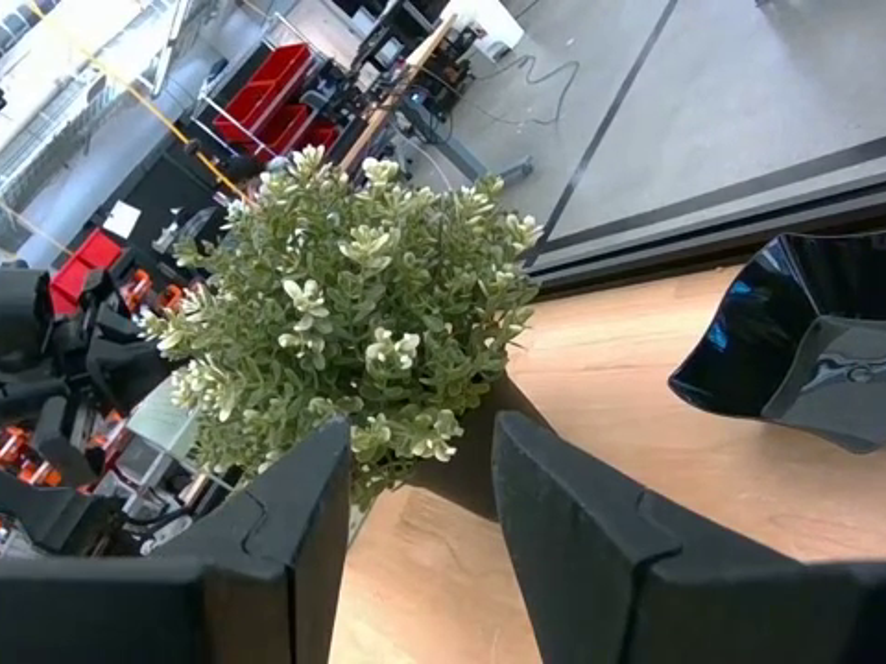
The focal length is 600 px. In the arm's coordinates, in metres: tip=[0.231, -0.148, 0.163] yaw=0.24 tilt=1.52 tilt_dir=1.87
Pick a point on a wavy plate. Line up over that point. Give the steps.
Wavy plate: pixel (837, 351)
Spot straight below the gripper: below the picture
Offset right in the picture: about 0.087 m
Offset up in the picture: about 0.130 m
Picture right, in the arm's axes = (cos(yaw), sin(yaw)) = (cos(0.24), sin(0.24)) = (0.971, 0.238)
Picture up, in the arm's axes = (-sin(yaw), cos(yaw)) = (-0.238, 0.971)
Move = offset right * picture right + offset up * picture up = 0.087 * (0.971, 0.238) + 0.130 * (-0.238, 0.971) = (0.054, 0.147) m
Target = tip + move = (0.231, -0.148) + (0.054, 0.147) = (0.285, -0.001) m
Length of the move = sqrt(0.054^2 + 0.147^2) = 0.157 m
Already lined up (within 0.02 m)? 0.157 >= 0.02, so no
